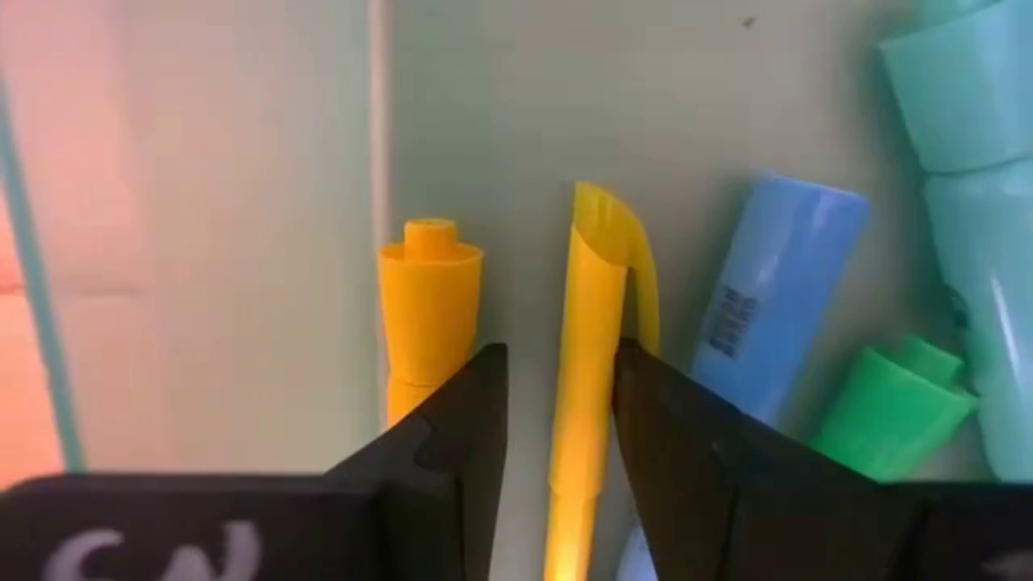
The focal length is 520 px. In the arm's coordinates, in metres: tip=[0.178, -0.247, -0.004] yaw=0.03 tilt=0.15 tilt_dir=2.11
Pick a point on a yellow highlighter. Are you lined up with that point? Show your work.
Yellow highlighter: at (589, 355)
Spot straight below the gripper: (562, 376)
Error right in the picture ≈ 0.005 m
Error up in the picture ≈ 0.008 m
Picture right, in the arm's axes = (cos(yaw), sin(yaw)) = (cos(0.03), sin(0.03)) = (1.000, 0.030)
Picture up, in the arm's axes = (-sin(yaw), cos(yaw)) = (-0.030, 1.000)
Move = error right * picture right + error up * picture up = 0.005 * (1.000, 0.030) + 0.008 * (-0.030, 1.000) = (0.005, 0.008) m
Goal = tip + move = (0.178, -0.247) + (0.005, 0.008) = (0.183, -0.239) m
Length of the move = sqrt(0.005^2 + 0.008^2) = 0.009 m
Lined up (within 0.02 m)? 0.009 < 0.02, so yes
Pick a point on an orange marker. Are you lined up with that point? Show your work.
Orange marker: at (430, 300)
Spot straight below the gripper: (562, 376)
Error right in the picture ≈ -0.023 m
Error up in the picture ≈ 0.020 m
Picture right, in the arm's axes = (cos(yaw), sin(yaw)) = (cos(0.03), sin(0.03)) = (1.000, 0.030)
Picture up, in the arm's axes = (-sin(yaw), cos(yaw)) = (-0.030, 1.000)
Move = error right * picture right + error up * picture up = -0.023 * (1.000, 0.030) + 0.020 * (-0.030, 1.000) = (-0.024, 0.019) m
Goal = tip + move = (0.178, -0.247) + (-0.024, 0.019) = (0.154, -0.228) m
Length of the move = sqrt((-0.024)^2 + 0.019^2) = 0.031 m
Lined up (within 0.02 m)? 0.031 >= 0.02, so no
